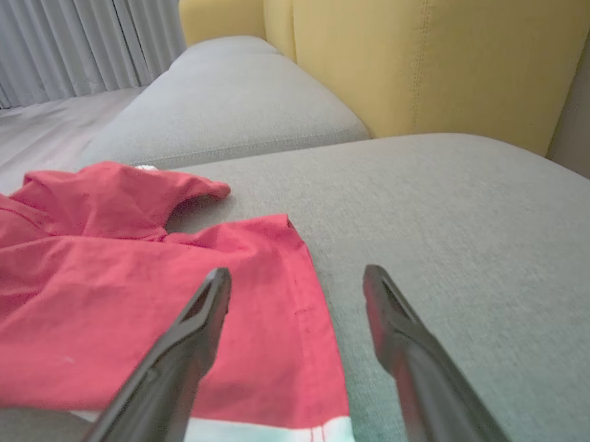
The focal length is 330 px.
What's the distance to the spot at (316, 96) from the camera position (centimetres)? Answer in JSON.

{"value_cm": 74}

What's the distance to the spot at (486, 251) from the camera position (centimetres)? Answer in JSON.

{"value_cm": 22}

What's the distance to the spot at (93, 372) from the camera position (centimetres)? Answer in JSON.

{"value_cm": 14}

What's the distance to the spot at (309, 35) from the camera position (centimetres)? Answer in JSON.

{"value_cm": 113}

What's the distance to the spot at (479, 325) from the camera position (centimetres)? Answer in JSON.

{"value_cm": 17}

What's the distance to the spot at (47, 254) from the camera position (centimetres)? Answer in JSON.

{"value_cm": 18}

